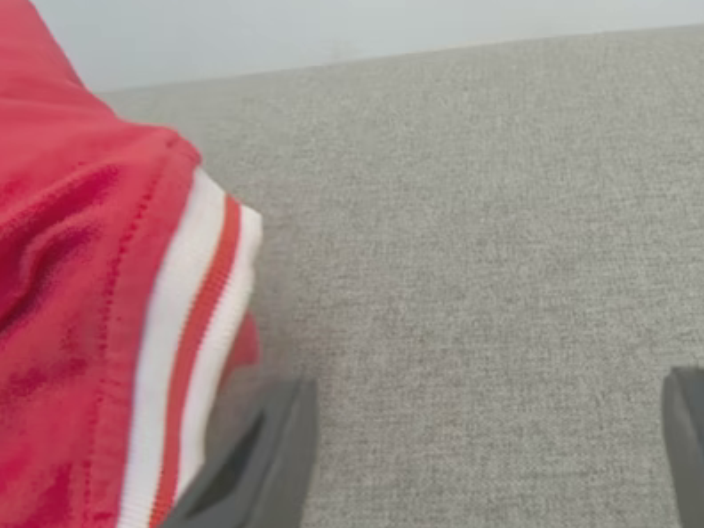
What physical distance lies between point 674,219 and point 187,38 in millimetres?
388

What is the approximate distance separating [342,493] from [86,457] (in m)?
0.05

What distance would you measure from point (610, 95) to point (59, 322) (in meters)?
0.20

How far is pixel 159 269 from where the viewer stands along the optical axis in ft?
0.48

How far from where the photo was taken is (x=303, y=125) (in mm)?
308

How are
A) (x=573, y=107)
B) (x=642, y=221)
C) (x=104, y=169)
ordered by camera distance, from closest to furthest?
(x=104, y=169), (x=642, y=221), (x=573, y=107)

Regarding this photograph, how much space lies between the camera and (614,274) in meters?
0.20

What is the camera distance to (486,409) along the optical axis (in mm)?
175

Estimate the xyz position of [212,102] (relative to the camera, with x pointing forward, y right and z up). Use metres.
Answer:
(0.349, -0.051, 0.061)

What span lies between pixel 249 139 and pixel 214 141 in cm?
1.4

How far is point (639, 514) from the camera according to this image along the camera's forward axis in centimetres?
14.8

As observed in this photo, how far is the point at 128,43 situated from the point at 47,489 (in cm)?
43.5

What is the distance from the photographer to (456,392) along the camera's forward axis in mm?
181

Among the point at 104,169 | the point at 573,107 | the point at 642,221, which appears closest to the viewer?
the point at 104,169

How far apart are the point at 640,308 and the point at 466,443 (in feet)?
0.17

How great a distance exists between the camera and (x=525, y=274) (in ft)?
0.68

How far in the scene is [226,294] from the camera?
15.1cm

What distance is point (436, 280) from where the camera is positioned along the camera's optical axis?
0.21m

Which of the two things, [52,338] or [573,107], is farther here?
[573,107]

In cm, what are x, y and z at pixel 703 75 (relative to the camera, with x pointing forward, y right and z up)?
(28.3, 11.8, 6.4)

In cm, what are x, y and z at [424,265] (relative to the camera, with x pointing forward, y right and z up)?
(21.8, 1.8, -0.1)

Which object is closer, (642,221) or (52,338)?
(52,338)
